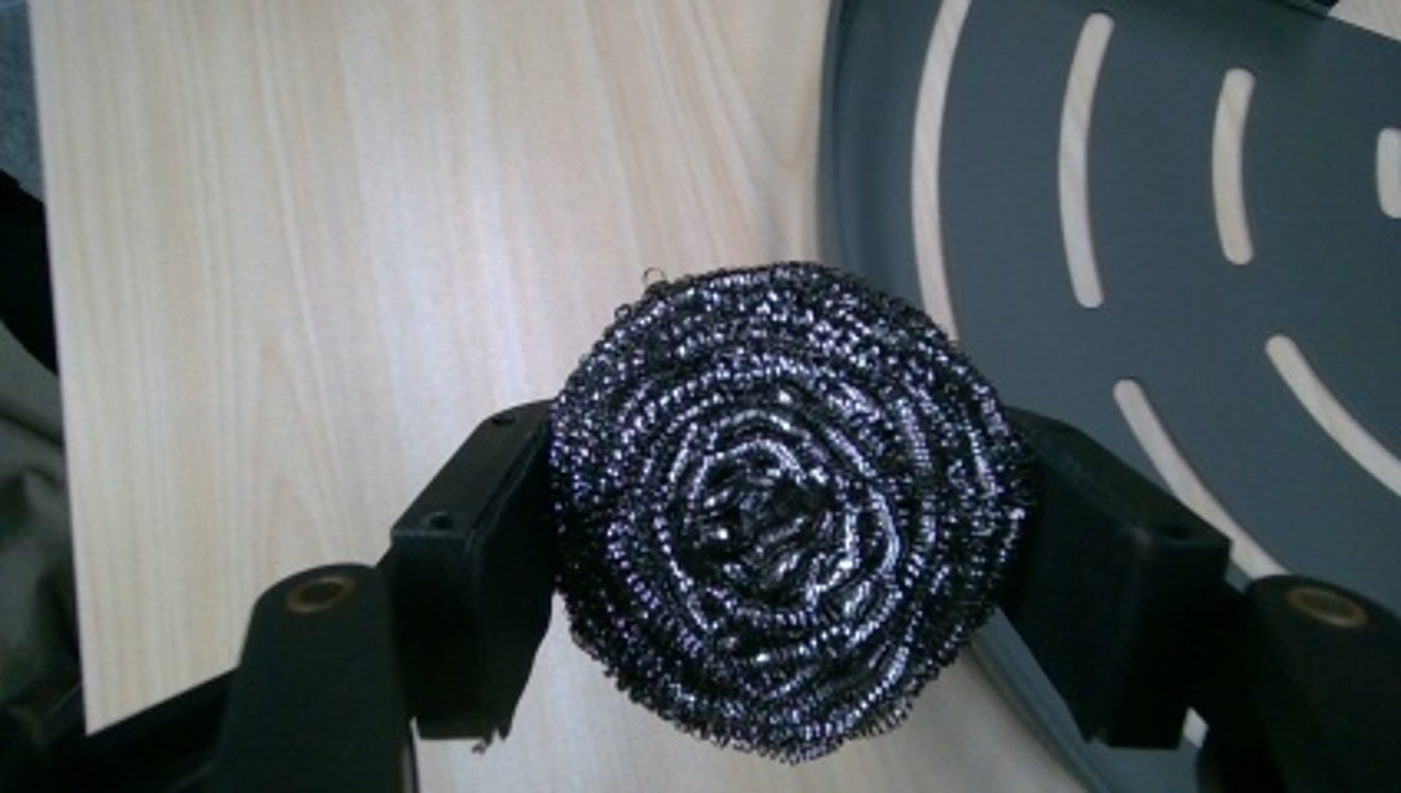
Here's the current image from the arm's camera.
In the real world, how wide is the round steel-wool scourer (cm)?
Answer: approx. 4.7 cm
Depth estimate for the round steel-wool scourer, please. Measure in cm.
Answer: approx. 6.7 cm
